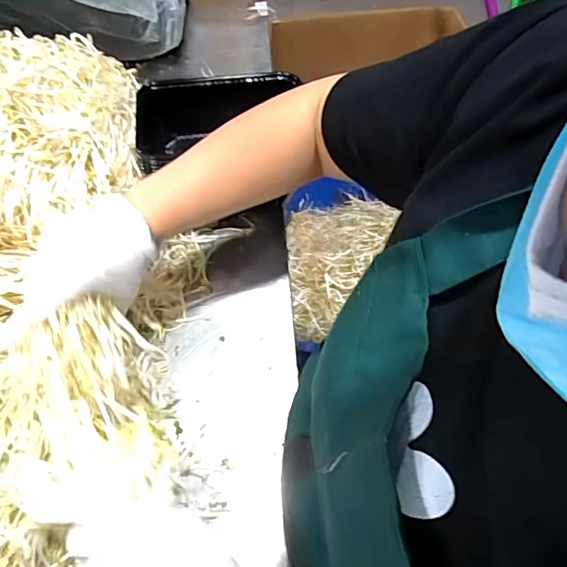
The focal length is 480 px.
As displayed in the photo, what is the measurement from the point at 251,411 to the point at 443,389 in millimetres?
273

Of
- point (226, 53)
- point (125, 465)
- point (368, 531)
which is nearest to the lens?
point (368, 531)

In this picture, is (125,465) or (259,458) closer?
(125,465)

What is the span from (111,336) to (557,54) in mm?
326

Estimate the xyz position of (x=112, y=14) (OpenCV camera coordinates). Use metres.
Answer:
(-0.235, -0.369, 0.628)

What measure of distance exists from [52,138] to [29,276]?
13.4cm

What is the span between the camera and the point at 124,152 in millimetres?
484

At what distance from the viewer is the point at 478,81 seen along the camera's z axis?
9.68 inches

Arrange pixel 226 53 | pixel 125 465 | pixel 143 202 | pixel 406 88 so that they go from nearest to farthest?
pixel 406 88, pixel 125 465, pixel 143 202, pixel 226 53

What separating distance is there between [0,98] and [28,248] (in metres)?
0.146

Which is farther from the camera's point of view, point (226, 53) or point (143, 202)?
point (226, 53)

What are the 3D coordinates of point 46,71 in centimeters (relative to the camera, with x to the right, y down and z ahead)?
(-24.4, -21.8, 46.8)

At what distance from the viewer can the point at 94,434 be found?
1.130ft

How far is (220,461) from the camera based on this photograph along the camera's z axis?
17.19 inches

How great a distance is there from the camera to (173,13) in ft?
2.108

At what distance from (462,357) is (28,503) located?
1.074ft

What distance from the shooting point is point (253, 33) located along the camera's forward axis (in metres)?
0.775

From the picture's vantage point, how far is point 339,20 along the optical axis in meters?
1.307

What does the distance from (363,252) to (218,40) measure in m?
0.434

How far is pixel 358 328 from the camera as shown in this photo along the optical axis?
26.4 cm

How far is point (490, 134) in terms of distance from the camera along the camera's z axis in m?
0.230

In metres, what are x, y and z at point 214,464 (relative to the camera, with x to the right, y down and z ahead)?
(-0.064, 0.163, 0.435)
